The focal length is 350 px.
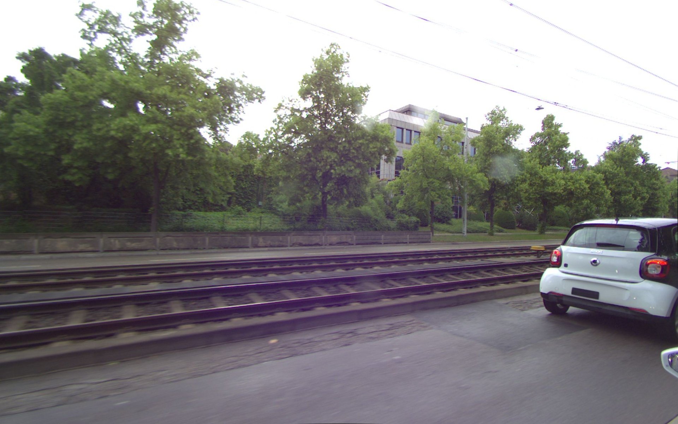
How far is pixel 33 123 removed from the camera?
1507cm

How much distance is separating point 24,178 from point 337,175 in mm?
17414

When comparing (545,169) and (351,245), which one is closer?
(351,245)

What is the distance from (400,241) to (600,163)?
34571 mm

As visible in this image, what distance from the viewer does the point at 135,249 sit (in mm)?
15266

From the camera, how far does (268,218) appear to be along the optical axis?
2642 centimetres

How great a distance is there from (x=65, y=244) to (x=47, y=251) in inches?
25.2

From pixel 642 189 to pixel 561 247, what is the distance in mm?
49640

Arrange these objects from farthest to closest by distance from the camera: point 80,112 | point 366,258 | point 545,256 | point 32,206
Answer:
point 32,206 > point 80,112 > point 366,258 > point 545,256

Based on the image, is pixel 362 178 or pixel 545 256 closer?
pixel 545 256

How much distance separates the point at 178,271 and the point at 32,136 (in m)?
11.5

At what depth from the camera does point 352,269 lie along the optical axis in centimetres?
918

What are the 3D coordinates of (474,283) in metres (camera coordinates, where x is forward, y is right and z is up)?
(7.41, 2.84, -1.42)

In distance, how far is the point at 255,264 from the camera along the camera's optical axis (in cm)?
1009

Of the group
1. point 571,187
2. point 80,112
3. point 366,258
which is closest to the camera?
point 366,258

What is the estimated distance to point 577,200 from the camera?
39903 mm

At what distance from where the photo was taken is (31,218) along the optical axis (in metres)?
19.5

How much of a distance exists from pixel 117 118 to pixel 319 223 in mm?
12237

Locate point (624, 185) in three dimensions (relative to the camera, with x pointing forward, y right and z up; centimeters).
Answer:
(4156, 3382, 337)

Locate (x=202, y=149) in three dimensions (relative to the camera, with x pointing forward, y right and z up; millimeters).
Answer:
(15175, -6058, 2720)

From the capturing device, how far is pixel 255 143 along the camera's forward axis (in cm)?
2131

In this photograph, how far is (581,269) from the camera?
4235 millimetres
